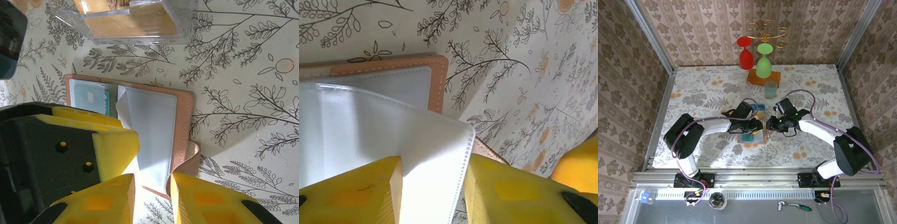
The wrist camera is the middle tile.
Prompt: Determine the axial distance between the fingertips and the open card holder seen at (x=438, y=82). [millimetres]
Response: The remaining forward travel before the fingers are even with the open card holder seen at (x=438, y=82) is 41 mm.

